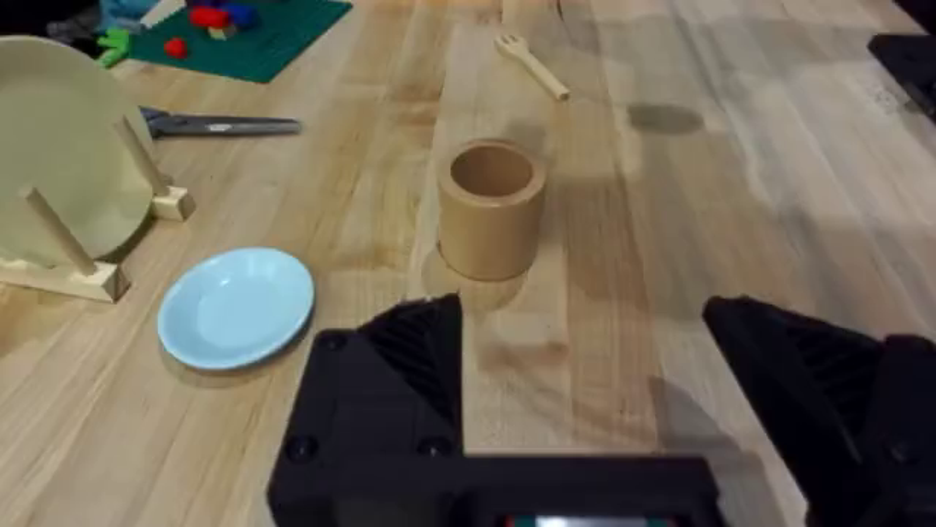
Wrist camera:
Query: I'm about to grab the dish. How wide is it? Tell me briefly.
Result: The dish measures 7.9 cm across.
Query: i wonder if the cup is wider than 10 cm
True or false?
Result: false
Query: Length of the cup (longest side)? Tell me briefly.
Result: End to end, the cup spans about 7.9 cm.
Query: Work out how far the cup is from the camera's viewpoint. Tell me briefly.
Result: The cup has a depth from the camera of 26.3 cm.
